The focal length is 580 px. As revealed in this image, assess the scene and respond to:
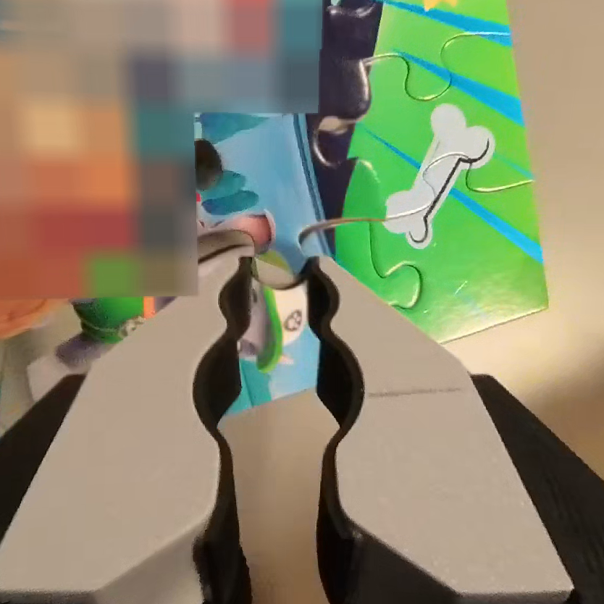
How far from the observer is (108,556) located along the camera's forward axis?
66 mm

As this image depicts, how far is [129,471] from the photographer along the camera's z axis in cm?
7.7

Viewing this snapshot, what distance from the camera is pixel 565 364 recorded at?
20.8 centimetres

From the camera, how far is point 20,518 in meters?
0.070

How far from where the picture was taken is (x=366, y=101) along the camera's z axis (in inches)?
6.80

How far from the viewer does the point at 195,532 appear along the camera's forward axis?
69mm

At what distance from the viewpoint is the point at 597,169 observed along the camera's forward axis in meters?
0.203

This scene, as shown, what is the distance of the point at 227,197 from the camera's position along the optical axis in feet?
0.504

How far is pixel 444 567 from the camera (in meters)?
0.066
